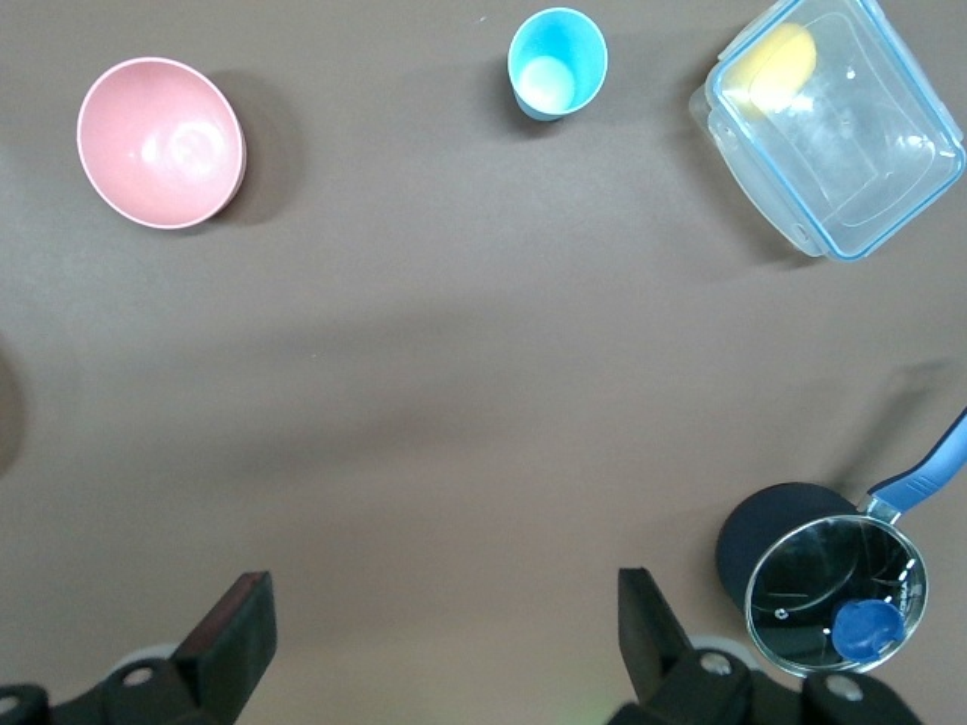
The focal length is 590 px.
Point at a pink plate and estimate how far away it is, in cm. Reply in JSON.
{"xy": [159, 132], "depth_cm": 51.8}
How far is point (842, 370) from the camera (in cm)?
58.2
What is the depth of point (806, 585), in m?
0.56
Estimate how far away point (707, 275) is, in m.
0.56
